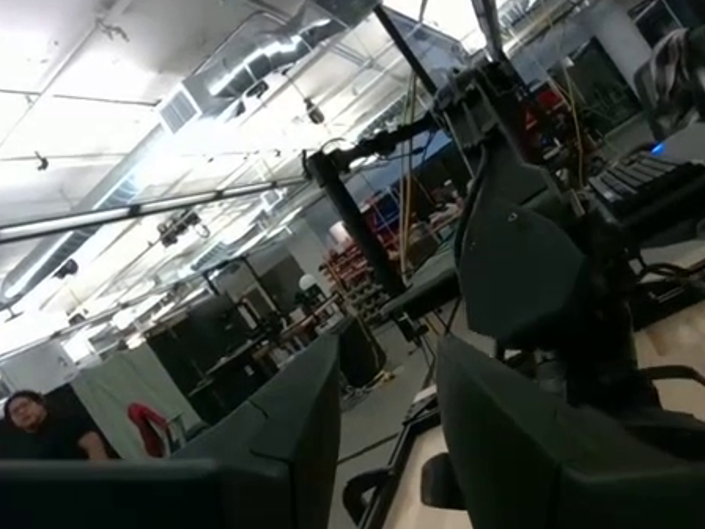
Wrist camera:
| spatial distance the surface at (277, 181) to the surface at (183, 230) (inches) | 43.5 |
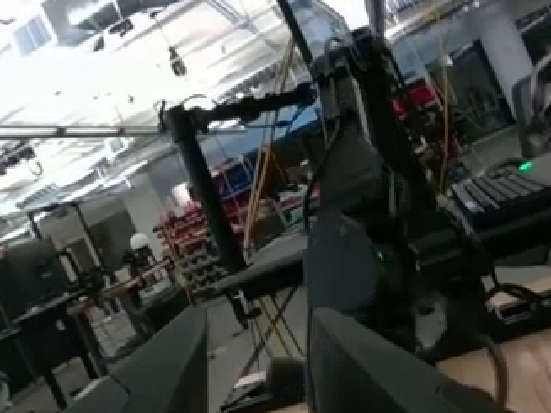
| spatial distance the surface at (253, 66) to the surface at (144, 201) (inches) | 66.9 |
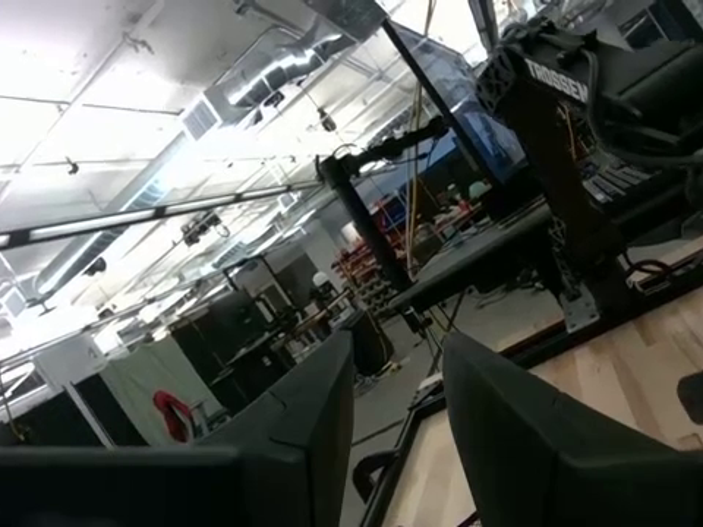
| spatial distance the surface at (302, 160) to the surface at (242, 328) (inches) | 78.0 |
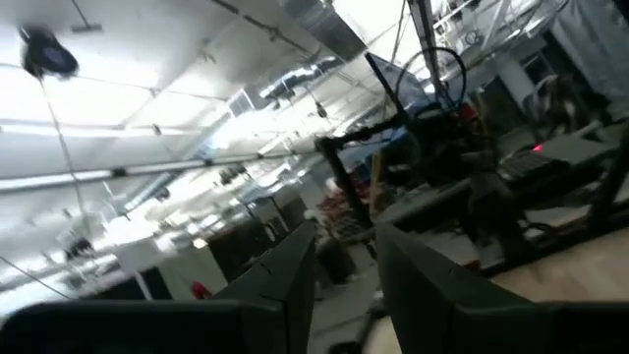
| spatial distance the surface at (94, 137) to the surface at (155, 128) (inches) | 25.9 |
